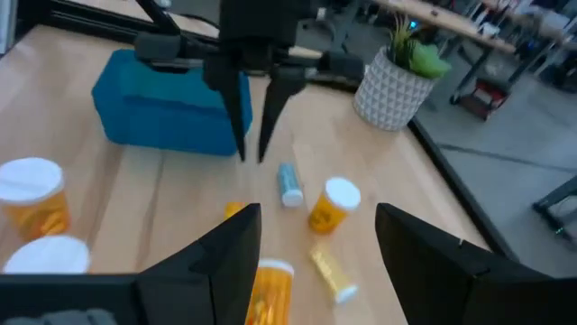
Going straight to the white cap @ (57, 254) from the pale round cap @ (343, 193), does the wrist move toward the image's right or left side?
A. right
B. left
=> B
Measuring distance in pixels from the image's bottom edge, which of the pale round cap @ (343, 193) or the white cap @ (57, 254) is closer?
A. the pale round cap
B. the white cap
=> B
Supposing the image were spun a quarter turn four times, would the pale round cap @ (343, 193) lie to the left or right of the white cap @ (57, 254)?
A. left
B. right
=> B
Suppose a person claims the pale round cap @ (343, 193) is farther from the lens than the white cap @ (57, 254). Is that person right or wrong?
A. wrong
B. right
=> B
